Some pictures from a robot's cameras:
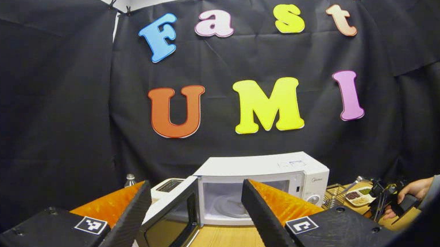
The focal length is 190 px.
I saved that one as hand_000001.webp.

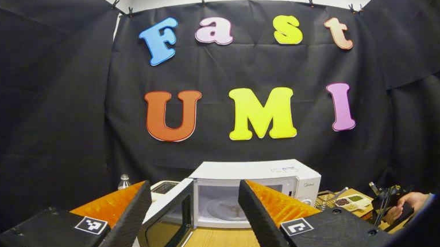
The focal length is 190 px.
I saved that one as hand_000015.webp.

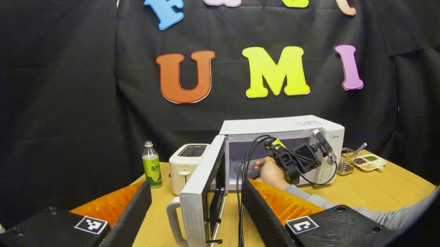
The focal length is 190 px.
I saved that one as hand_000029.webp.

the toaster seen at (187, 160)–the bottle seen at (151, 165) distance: 144 mm
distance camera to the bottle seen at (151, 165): 569 mm
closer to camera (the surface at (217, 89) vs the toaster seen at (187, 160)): The toaster seen at (187, 160)
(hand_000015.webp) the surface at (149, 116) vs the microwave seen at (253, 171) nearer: The microwave seen at (253, 171)
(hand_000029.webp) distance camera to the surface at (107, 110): 780 mm
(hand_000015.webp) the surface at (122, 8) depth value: 930 mm
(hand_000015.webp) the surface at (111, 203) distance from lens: 96 mm
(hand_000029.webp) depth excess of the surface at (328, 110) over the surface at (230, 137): 319 mm
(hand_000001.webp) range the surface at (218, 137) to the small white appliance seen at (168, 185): 362 mm
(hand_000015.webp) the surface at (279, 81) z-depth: 897 mm
